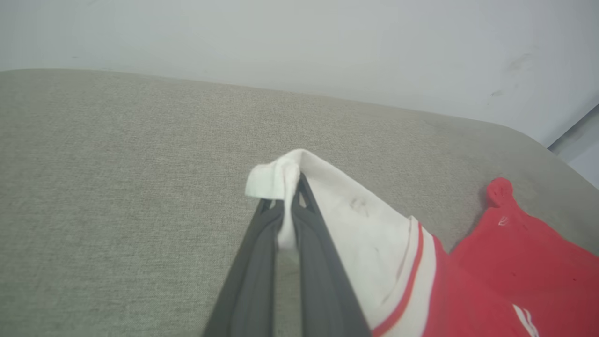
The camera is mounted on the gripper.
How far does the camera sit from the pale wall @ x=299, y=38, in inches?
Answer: Roughly 19.5 in
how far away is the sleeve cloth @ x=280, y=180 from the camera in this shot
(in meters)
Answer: Roughly 0.088 m
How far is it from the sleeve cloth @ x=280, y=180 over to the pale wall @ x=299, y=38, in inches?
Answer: Roughly 19.5 in
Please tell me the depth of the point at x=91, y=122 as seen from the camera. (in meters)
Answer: Roughly 0.233 m
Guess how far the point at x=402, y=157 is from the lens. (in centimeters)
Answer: Roughly 30.0 cm
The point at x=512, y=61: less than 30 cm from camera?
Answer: No
